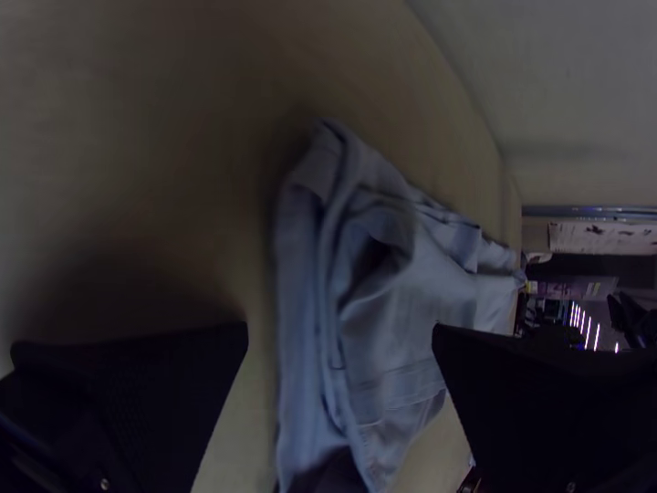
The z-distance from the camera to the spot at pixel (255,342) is 4.8 inches.
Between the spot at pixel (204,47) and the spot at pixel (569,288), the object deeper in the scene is the spot at pixel (569,288).
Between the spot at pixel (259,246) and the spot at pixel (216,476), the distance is 4.0 inches.
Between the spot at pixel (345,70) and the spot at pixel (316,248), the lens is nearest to the spot at pixel (316,248).
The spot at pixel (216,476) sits 4.0 inches from the camera.
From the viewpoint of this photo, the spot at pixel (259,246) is 4.9 inches away.
